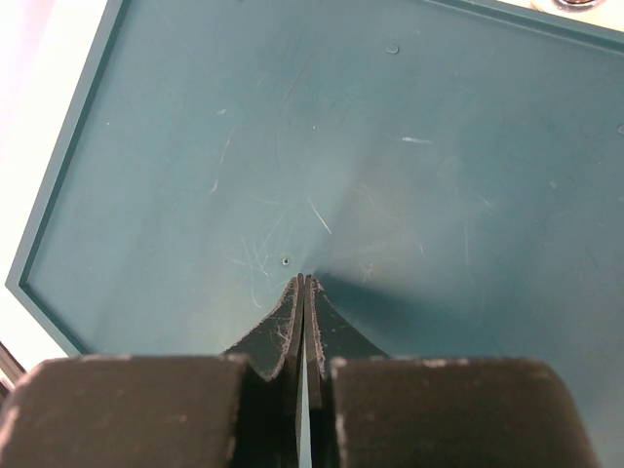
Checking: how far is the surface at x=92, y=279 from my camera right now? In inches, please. 8.2 inches
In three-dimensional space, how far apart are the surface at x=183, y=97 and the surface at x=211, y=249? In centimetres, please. 7.5 centimetres
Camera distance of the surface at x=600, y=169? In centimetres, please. 11.7 centimetres
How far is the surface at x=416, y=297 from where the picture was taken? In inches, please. 5.4 inches
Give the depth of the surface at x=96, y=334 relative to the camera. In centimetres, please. 20.5 centimetres
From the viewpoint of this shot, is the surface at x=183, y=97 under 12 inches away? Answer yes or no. yes
